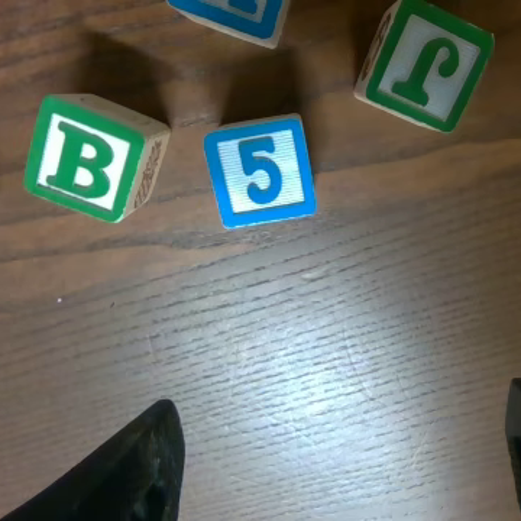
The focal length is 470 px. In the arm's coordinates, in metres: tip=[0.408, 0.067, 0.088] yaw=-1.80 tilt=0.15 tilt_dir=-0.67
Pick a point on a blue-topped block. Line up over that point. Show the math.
Blue-topped block: pixel (258, 164)
Going straight down, the gripper lands at: (315, 277)
Offset right in the image ≈ -0.017 m
Offset up in the image ≈ 0.047 m
Image right, in the arm's axes = (cos(yaw), sin(yaw)) = (cos(-1.80), sin(-1.80)) = (-0.227, -0.974)
Image up, in the arm's axes = (-sin(yaw), cos(yaw)) = (0.974, -0.227)
Move = offset right · image right + offset up · image up = -0.017 · (-0.227, -0.974) + 0.047 · (0.974, -0.227) = (0.050, 0.006) m
New position = tip + move = (0.408, 0.067) + (0.050, 0.006) = (0.458, 0.073) m
Distance to move = √(0.050² + 0.006²) = 0.050 m
Lined up to begin with (within 0.02 m)? 0.050 ≥ 0.02, so no
